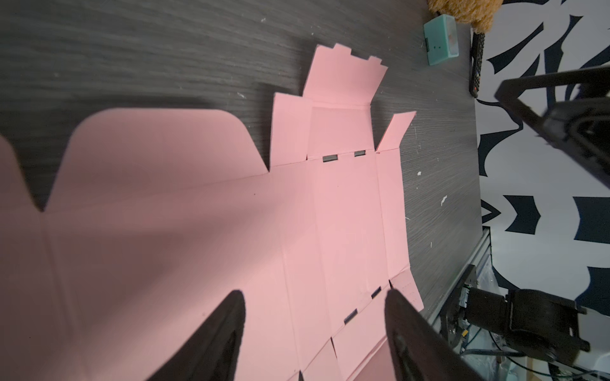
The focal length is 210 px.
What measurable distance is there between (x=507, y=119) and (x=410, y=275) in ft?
1.78

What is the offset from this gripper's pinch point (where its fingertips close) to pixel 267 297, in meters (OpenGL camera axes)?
(-0.031, -0.025, -0.056)

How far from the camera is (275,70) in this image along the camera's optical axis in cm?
15.7

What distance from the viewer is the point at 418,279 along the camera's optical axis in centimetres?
31.2

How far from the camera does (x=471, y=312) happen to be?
0.39 meters

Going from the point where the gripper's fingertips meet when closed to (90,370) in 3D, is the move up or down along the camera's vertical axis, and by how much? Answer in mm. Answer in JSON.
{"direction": "down", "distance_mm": 26}

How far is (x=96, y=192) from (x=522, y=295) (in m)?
0.54

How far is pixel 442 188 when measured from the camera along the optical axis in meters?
0.38

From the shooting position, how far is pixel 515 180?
22.48 inches

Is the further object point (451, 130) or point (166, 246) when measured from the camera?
point (451, 130)

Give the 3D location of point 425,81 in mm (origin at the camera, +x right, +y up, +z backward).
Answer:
(180, 150, -342)

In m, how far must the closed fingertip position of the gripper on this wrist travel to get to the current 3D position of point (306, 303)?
0.09

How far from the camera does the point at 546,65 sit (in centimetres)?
50.1

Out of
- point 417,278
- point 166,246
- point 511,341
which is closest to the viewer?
point 166,246

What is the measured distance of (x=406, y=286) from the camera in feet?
0.91

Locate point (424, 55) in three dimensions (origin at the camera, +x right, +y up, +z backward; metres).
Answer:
(0.178, 0.188, -0.342)

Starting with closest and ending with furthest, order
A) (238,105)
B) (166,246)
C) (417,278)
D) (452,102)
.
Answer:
(166,246)
(238,105)
(417,278)
(452,102)

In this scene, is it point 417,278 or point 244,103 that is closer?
point 244,103

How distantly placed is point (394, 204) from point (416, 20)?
0.27 meters

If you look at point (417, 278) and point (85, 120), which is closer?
point (85, 120)

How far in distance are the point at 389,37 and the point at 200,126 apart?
0.26 m

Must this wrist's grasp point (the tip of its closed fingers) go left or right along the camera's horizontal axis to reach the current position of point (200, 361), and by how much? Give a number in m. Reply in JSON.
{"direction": "left", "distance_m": 0.034}

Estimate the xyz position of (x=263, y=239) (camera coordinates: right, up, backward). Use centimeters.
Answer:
(-3.4, -3.8, -14.8)

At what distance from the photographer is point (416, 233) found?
309mm

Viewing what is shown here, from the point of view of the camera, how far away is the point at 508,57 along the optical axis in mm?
547

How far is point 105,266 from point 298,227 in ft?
0.36

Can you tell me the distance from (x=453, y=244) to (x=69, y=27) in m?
0.53
